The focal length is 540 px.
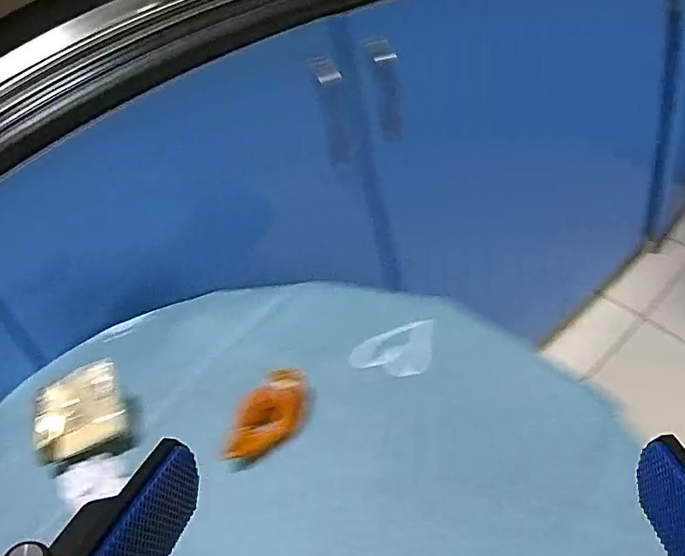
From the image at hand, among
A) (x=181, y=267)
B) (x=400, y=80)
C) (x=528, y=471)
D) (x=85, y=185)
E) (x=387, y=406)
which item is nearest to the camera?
(x=528, y=471)

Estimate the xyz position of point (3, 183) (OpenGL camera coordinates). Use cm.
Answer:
(-25.6, 7.2, -34.2)

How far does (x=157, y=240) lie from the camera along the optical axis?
17.51 inches

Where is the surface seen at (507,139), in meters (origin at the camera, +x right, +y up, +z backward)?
(0.210, 0.182, -0.661)

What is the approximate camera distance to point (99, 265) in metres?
0.42

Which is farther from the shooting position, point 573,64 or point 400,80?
point 573,64

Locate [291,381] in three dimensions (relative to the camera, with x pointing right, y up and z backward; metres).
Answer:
(-0.031, -0.060, -0.314)

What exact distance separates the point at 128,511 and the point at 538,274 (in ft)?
2.86

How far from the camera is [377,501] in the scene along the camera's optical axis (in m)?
0.26

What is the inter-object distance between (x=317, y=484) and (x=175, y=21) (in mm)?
351

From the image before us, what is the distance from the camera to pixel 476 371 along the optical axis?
1.011 ft

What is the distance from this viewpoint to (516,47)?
592 mm

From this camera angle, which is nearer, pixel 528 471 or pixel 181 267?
pixel 528 471

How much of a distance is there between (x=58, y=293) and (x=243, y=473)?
0.24 meters

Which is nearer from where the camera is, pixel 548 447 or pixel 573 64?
pixel 548 447

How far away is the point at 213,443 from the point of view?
311 millimetres

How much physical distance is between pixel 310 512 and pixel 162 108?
31.4 centimetres

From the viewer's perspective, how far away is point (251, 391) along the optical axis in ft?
1.03

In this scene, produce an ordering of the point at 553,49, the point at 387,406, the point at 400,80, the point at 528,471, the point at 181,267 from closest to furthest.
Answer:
the point at 528,471 < the point at 387,406 < the point at 181,267 < the point at 400,80 < the point at 553,49

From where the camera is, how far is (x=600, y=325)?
1.03 metres

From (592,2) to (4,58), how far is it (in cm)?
87.1

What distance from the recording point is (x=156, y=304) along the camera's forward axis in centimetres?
46.9

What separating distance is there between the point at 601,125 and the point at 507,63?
294 millimetres
